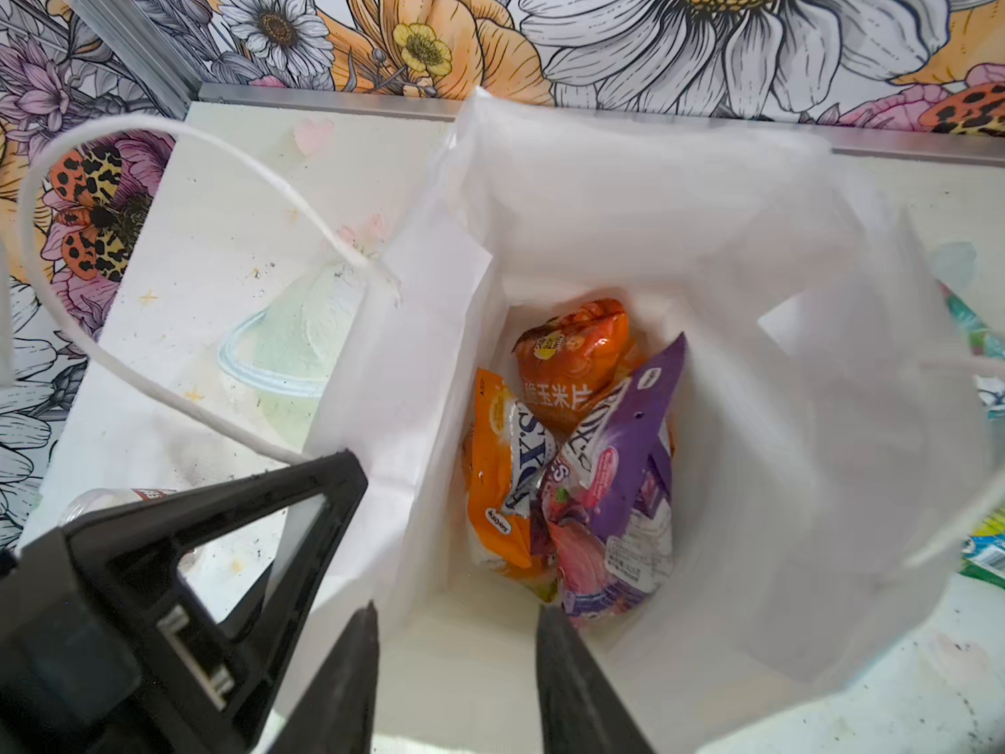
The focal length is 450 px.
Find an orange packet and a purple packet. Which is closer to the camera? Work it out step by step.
Orange packet: pixel (578, 354), depth ≈ 27.4 cm
Purple packet: pixel (609, 476), depth ≈ 23.3 cm
Depths: 23.3 < 27.4
Answer: purple packet
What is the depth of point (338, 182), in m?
0.499
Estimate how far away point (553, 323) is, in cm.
29.8
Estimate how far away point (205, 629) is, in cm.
11.2
